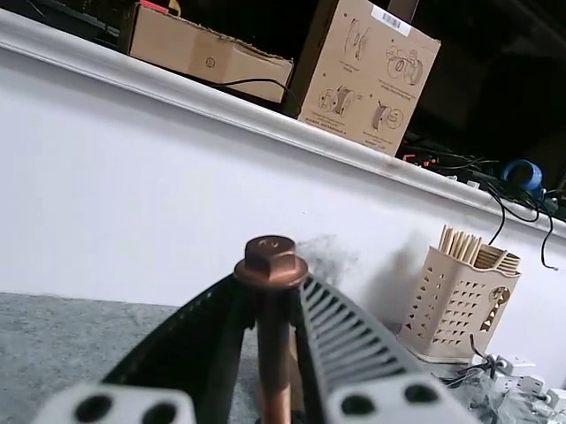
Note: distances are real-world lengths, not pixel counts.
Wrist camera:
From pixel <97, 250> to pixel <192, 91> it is 7.9 in.
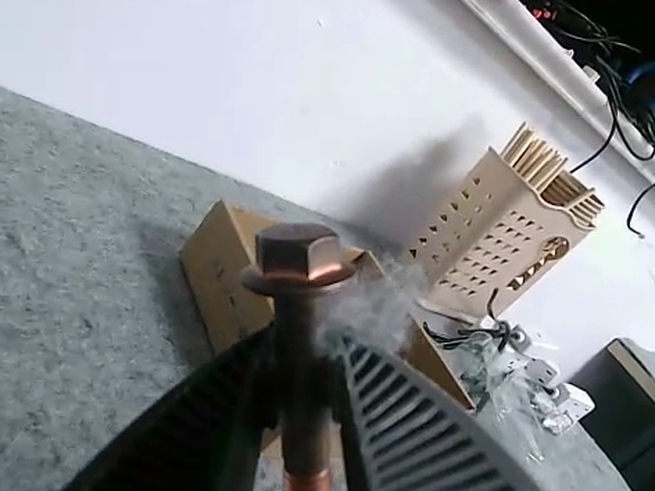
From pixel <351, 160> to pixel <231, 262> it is 10.6 in.
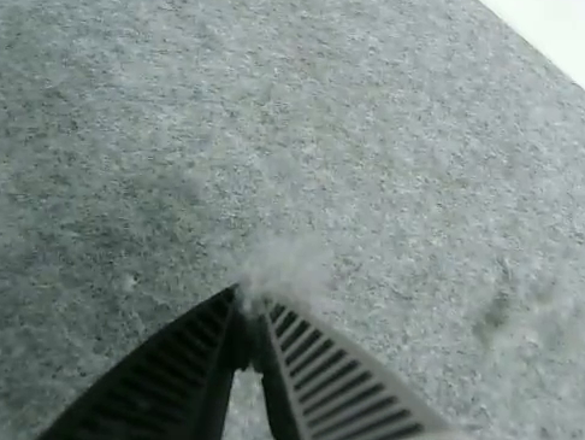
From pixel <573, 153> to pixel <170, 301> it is 9.6 in.
